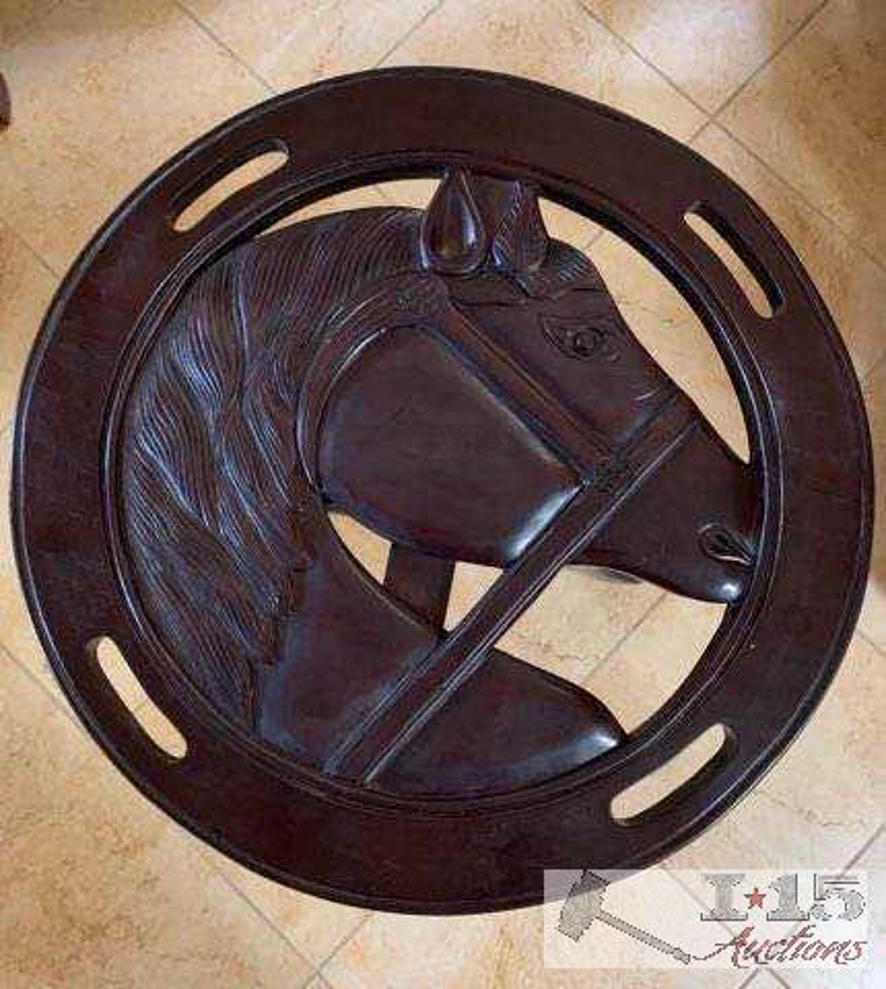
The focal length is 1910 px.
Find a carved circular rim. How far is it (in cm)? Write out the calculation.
Pixel: (748, 347)
Edges: (25, 402), (860, 575)
Size in the image = sqrt((860 - 25)^2 + (575 - 402)^2) = 853 px
Real size: about 56.2 cm
Distance = focal length * real size / size in the image = 1910 * 56.2 / 853 = 125.8 cm
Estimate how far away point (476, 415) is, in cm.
124.6
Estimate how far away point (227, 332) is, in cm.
125.3
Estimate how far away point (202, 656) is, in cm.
124.3
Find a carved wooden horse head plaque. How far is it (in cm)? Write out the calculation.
Pixel: (435, 466)
Edges: (21, 435), (868, 547)
Size in the image = sqrt((868 - 21)^2 + (547 - 435)^2) = 854 px
Real size: about 55.8 cm
Distance = focal length * real size / size in the image = 1910 * 55.8 / 854 = 124.8 cm
